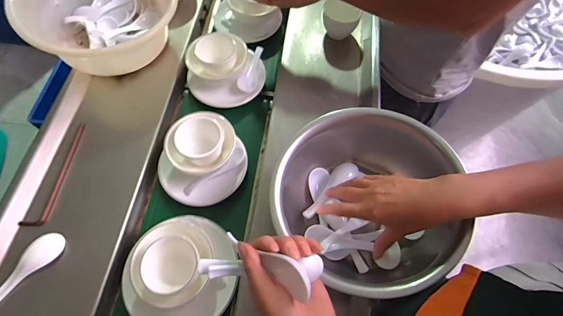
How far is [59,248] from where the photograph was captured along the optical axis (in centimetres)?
47.6

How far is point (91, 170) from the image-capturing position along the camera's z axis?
1.831 feet

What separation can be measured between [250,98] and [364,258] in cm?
35.5

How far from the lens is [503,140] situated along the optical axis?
1580 mm

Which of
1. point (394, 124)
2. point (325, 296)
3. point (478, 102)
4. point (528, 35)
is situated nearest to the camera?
point (325, 296)

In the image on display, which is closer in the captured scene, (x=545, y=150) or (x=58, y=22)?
(x=58, y=22)

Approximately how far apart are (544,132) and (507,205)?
1606mm

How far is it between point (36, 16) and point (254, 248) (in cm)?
59.9

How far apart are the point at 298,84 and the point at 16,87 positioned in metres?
1.833

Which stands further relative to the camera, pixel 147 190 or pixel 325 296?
pixel 147 190

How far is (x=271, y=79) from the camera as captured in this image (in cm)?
66.6

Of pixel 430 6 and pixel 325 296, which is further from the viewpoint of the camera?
pixel 430 6

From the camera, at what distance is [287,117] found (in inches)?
22.87

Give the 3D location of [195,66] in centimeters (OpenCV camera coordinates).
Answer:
(-16.1, -17.3, 60.8)

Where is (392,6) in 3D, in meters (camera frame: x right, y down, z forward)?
(0.176, -0.241, 0.514)

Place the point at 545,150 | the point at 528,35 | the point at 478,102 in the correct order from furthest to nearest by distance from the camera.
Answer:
the point at 545,150
the point at 478,102
the point at 528,35

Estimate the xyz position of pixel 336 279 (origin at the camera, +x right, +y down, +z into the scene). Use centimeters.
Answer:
(6.4, 14.1, 37.6)

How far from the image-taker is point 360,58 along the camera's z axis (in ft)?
2.121

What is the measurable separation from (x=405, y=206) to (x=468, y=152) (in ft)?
4.535

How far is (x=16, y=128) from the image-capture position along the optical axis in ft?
5.280

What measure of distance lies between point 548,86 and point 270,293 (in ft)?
3.159

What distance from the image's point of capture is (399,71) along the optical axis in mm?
722

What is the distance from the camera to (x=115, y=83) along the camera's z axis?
0.620m
